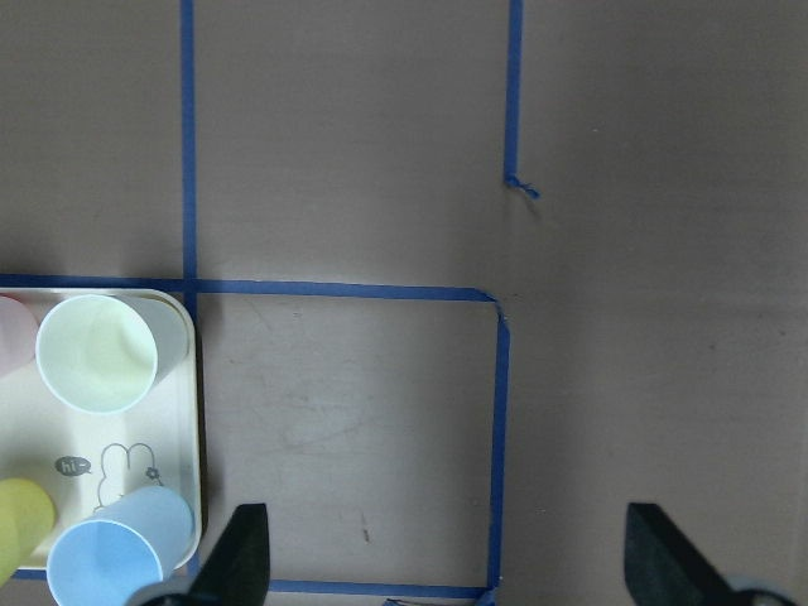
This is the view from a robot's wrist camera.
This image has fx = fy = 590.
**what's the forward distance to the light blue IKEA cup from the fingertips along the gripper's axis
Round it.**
27 centimeters

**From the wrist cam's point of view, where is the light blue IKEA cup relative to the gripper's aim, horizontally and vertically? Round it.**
left 23 centimeters; down 16 centimeters

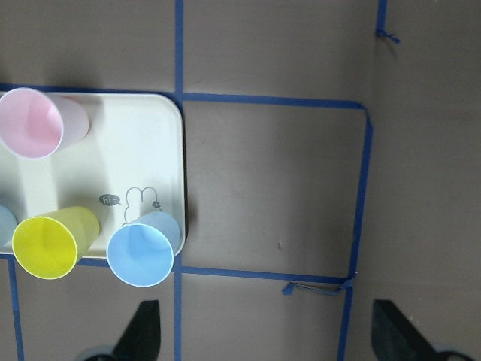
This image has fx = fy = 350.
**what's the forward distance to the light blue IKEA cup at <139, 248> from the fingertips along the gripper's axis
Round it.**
29 centimeters

